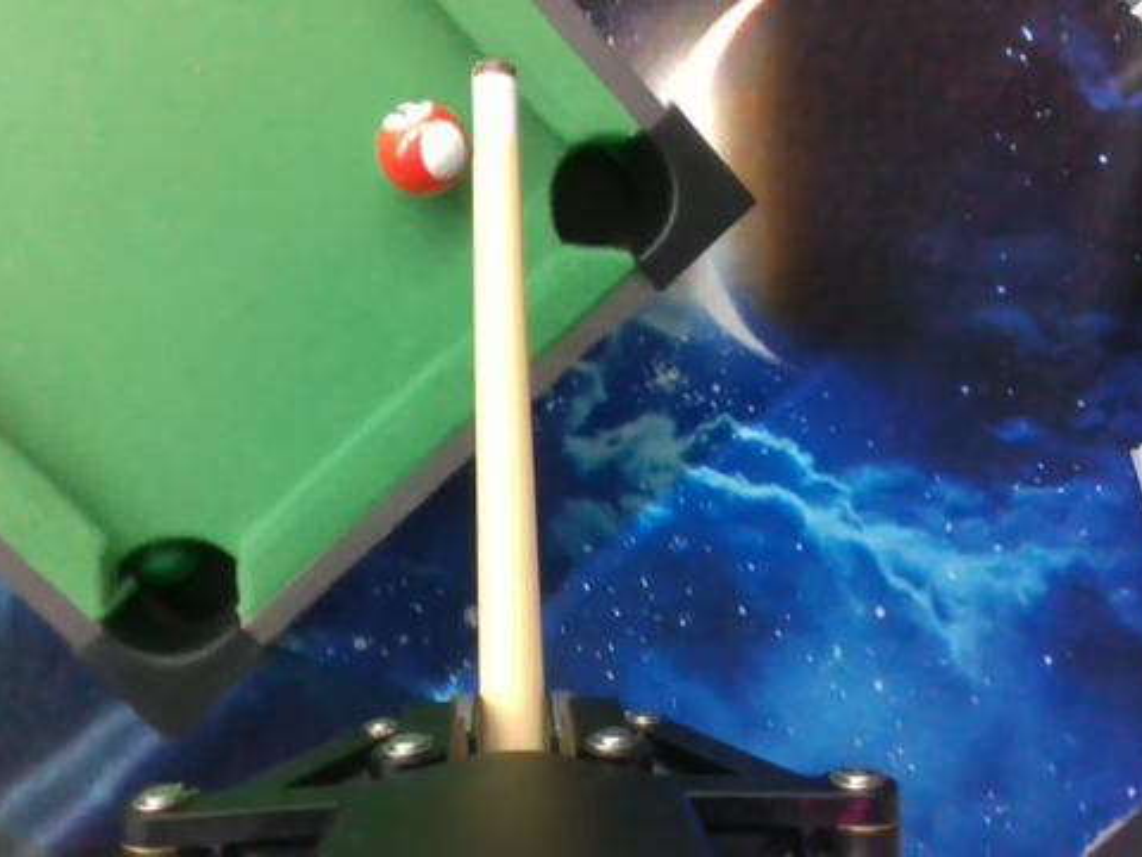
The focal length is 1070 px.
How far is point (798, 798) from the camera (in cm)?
12.0
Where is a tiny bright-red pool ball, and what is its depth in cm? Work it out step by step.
Location: (422, 146)
Edge pixels: (422, 101), (422, 194)
Apparent size = 194 - 101 = 93 px
Actual size ≈ 2.5 cm
Depth = focal length · actual size / apparent size = 1070 · 2.5 / 93 = 28.8 cm
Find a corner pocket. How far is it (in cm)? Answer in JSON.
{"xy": [600, 194], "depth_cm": 33.1}
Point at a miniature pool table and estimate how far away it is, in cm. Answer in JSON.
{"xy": [120, 310], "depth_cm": 30.9}
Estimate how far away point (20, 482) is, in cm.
29.9
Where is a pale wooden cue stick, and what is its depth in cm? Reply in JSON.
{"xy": [503, 408], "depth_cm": 18.1}
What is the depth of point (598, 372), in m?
0.383
